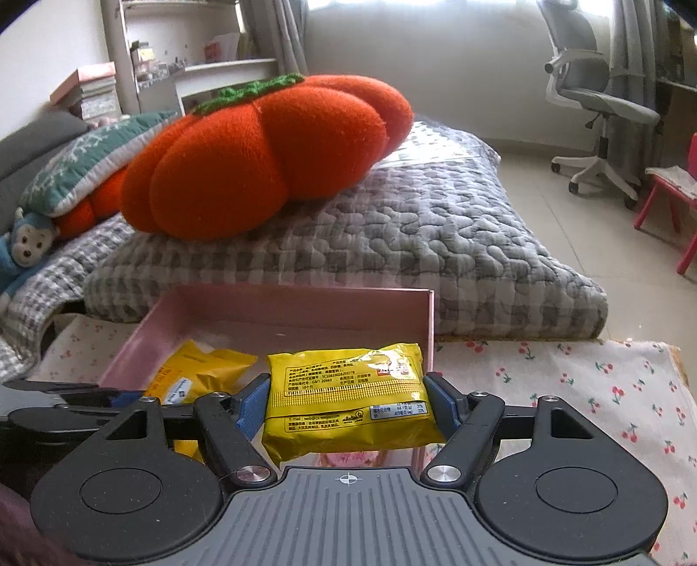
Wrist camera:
Prompt: Work out how much farther the point at (373, 343) lies from the camera than the flat yellow packet near (349, 405) does. No need to be exact.
Response: 14 centimetres

Prompt: between the point at (530, 161) and the point at (580, 281) which is further from camera
Response: the point at (530, 161)

Prompt: Distance of the point at (78, 395) from the lens? No need to be exact.
Response: 16 centimetres

Prompt: What distance is the point at (223, 174) from the camera at? No need to be exact.
Response: 24 centimetres

